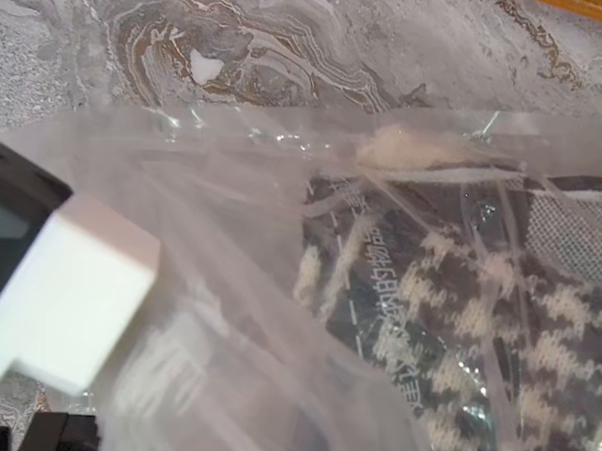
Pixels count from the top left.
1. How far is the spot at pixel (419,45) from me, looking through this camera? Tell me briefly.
Estimated at 35.4 cm.
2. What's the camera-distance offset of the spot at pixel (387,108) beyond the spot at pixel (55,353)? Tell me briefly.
About 24.2 cm.
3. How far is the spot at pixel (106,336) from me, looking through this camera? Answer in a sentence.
It's roughly 10.2 cm from the lens.
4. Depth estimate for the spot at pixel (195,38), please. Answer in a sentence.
It's about 38.0 cm away.
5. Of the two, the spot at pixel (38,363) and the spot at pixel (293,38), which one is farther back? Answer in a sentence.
The spot at pixel (293,38) lies farther out.
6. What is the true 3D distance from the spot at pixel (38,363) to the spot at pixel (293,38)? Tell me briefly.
Around 29.6 cm.
